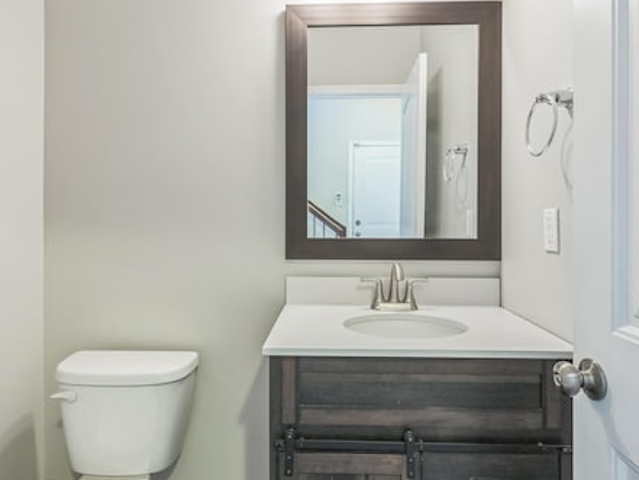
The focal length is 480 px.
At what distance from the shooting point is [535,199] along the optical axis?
1.42 meters

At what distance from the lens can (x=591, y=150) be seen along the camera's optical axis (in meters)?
0.74

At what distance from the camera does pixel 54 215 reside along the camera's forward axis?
5.81 feet

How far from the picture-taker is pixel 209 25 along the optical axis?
170 cm

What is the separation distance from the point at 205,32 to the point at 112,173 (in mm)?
620

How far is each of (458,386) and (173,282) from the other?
107 centimetres

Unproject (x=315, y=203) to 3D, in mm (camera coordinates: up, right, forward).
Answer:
(133, -16, 1723)

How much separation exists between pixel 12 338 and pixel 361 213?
1.28 metres

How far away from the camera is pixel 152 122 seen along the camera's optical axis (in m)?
1.73

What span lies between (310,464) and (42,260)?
1267 mm

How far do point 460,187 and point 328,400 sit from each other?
91 centimetres

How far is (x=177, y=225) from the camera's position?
1.75 m

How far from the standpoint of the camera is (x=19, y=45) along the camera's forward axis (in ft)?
5.29

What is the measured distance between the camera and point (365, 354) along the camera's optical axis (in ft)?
3.91

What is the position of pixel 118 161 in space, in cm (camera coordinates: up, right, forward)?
(29, -75, 175)

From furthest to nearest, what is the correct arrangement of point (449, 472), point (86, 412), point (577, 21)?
point (86, 412) → point (449, 472) → point (577, 21)

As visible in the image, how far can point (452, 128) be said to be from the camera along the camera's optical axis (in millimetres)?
1693

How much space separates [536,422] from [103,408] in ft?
4.11

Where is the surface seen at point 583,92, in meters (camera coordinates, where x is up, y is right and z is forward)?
(0.24, 0.43, 0.77)

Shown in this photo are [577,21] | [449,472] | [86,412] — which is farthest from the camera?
[86,412]

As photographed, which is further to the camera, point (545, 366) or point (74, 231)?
point (74, 231)

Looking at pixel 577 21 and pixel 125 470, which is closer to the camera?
pixel 577 21

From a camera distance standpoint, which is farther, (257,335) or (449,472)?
(257,335)
